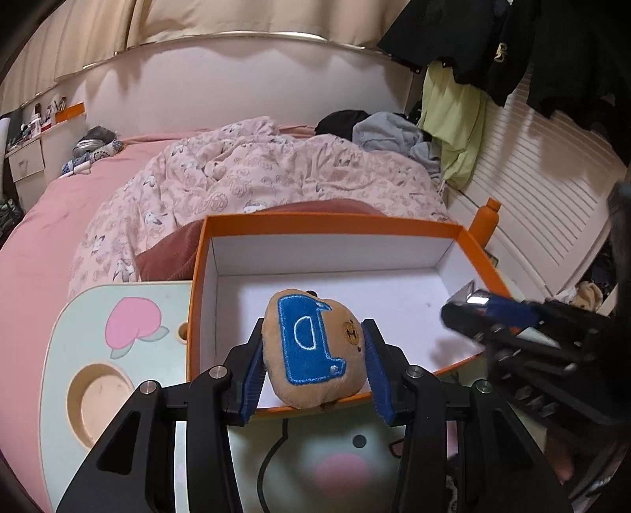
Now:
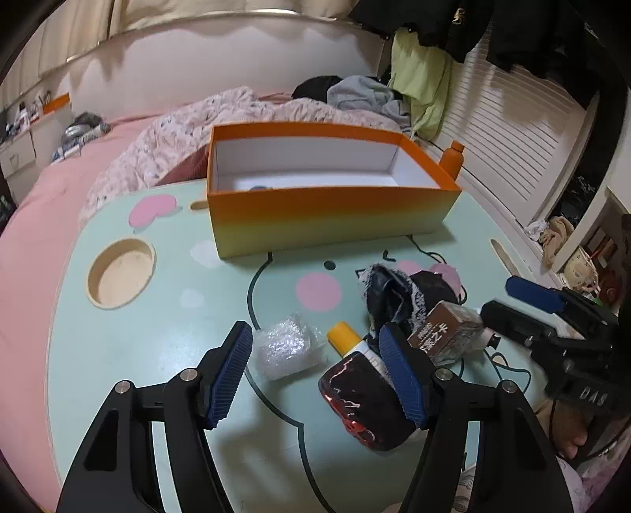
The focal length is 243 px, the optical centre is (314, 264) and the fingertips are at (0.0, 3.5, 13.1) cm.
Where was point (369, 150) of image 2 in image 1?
[413, 246]
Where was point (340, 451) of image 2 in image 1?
out of view
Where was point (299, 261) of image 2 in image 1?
[321, 437]
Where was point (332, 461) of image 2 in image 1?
out of view
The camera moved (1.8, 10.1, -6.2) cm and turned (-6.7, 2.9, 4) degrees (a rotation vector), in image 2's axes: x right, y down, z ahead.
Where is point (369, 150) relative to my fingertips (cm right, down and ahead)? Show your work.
Match in image 1: (413, 246)
Lens distortion: too large to triangulate
Estimated depth ≈ 28.9 cm
Right of the camera ≈ 7.2 cm
Down from the camera ≈ -14.9 cm
Offset = (right, down, depth) - fingertips = (7.2, -14.9, 28.9) - (0.0, 3.5, 13.1) = (7.2, -18.4, 15.8) cm
Would closing now pinch that exact spot? no
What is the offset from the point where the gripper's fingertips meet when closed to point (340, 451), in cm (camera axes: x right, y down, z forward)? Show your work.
Match in image 1: out of view, so can't triangulate
Estimated depth ≈ 11.8 cm
Right of the camera ≈ 1.6 cm
Down from the camera ≈ 11.7 cm
Offset = (right, down, depth) - fingertips = (1.6, 11.7, 11.8) - (0.0, 3.5, 13.1) = (1.6, 8.2, -1.3) cm
Would closing now pinch that exact spot? no
